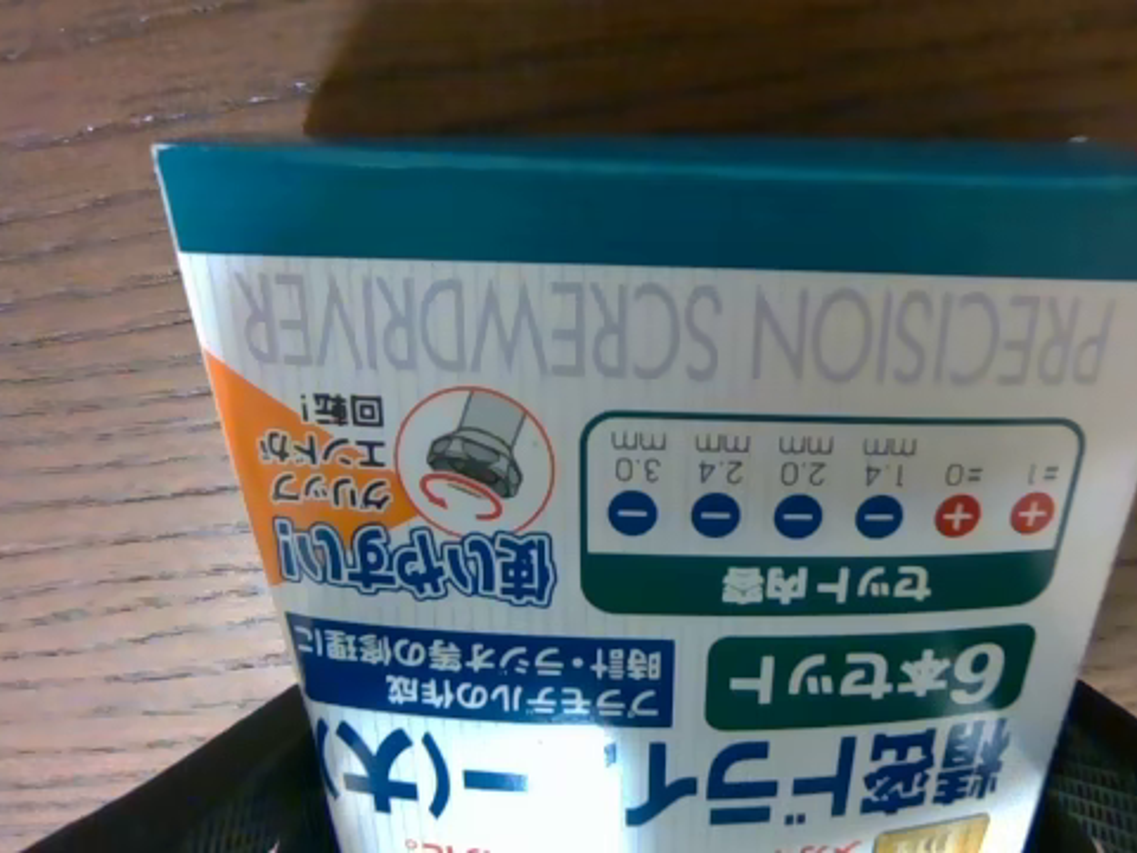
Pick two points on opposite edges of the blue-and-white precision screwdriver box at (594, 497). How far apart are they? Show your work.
Physical size ≈ 6.7 cm
Edges: (242, 497), (1131, 497)
Size in the image = 1131 - 242 = 889 px
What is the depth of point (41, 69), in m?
0.073
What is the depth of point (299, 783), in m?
0.071
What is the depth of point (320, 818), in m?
0.075
